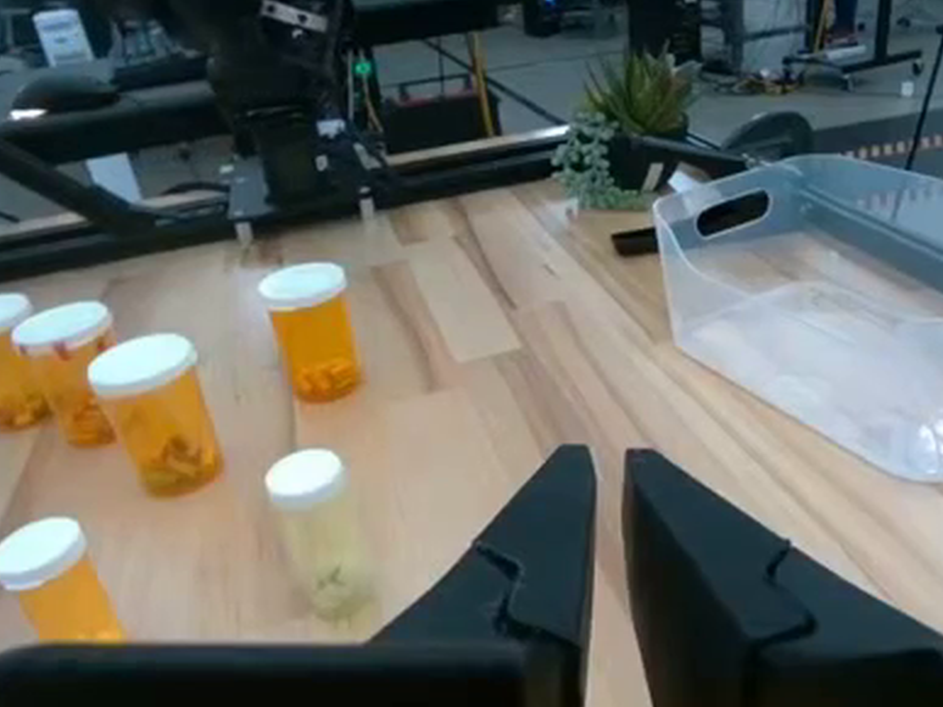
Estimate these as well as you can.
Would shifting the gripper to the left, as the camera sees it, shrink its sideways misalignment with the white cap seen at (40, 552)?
yes
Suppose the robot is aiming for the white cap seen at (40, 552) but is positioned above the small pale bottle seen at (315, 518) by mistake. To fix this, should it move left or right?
left
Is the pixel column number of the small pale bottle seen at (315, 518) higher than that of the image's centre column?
no
